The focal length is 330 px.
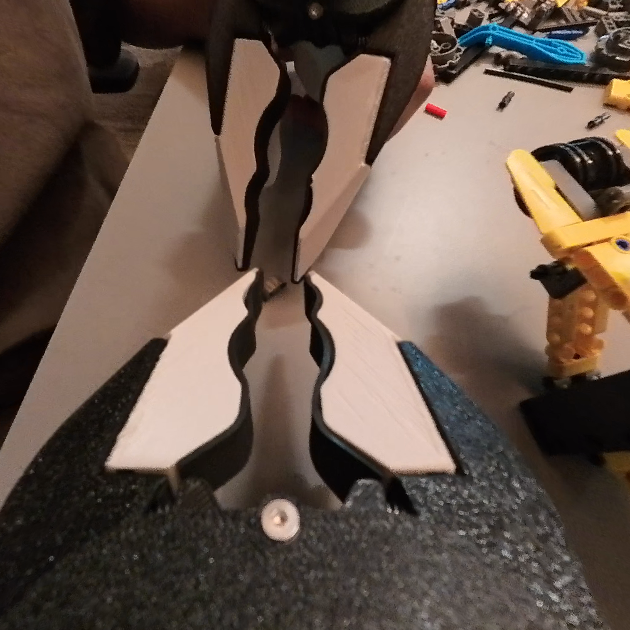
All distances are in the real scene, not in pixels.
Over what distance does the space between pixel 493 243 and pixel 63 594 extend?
232mm

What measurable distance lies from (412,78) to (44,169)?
20.3 cm

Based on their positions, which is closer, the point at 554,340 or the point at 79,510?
the point at 79,510

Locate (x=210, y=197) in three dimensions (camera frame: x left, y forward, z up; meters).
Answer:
(0.072, 0.216, 0.079)

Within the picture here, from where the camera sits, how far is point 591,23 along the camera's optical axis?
29.3cm

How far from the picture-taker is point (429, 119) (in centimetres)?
25.4

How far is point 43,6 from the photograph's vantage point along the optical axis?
0.564 feet

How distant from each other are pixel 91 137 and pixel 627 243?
29.9cm

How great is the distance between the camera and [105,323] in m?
0.18

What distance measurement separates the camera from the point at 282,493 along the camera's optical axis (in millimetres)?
150

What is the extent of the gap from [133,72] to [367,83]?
36.7 cm

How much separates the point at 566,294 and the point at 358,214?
0.12m

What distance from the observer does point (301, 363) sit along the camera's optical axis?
0.17 m

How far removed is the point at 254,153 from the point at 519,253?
163 millimetres

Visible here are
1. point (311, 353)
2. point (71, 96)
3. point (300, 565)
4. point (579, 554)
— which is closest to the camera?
point (300, 565)

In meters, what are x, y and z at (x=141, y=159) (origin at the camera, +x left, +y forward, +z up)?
(0.128, 0.228, 0.112)

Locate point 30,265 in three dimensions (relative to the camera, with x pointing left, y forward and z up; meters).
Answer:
(0.170, 0.183, 0.029)

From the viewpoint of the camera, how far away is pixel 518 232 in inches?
8.45

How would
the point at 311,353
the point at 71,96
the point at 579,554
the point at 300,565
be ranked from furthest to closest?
the point at 71,96 → the point at 579,554 → the point at 311,353 → the point at 300,565

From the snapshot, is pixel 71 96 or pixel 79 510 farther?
pixel 71 96

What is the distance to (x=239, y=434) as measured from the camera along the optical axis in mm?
70

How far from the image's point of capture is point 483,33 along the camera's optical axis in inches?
10.82
